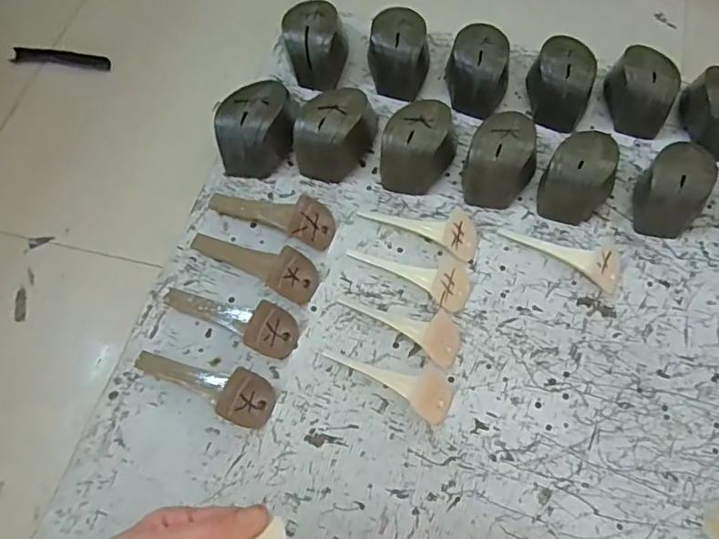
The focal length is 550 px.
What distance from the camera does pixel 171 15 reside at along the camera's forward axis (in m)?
0.77

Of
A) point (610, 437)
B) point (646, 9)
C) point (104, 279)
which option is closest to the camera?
point (610, 437)

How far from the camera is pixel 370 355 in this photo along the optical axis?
55.0 cm

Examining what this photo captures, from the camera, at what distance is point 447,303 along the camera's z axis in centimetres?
54.8

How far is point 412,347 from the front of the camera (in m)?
0.55

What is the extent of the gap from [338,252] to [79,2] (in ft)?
1.71

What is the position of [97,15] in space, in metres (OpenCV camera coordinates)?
(-0.341, -0.333, 0.782)

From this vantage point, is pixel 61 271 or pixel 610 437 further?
pixel 61 271

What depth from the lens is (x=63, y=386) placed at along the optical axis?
578mm

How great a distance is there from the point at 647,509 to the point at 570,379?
0.436ft

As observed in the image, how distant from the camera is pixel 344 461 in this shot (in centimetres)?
51.3

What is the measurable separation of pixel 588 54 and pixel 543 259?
0.826 feet

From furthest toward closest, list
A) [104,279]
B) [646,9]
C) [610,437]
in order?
1. [646,9]
2. [104,279]
3. [610,437]

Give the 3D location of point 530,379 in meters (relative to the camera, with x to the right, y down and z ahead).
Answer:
(0.170, 0.109, 0.523)

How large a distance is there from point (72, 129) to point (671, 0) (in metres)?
0.80

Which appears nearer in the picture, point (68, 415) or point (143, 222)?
point (68, 415)

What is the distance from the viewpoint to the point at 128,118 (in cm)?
72.3

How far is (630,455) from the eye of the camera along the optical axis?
18.99 inches

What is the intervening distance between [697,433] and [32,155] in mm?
805

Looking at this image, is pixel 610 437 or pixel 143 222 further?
pixel 143 222

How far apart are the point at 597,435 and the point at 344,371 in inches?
9.91

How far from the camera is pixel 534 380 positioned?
20.55 inches

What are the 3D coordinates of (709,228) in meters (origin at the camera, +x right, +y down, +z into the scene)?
(0.387, -0.046, 0.567)
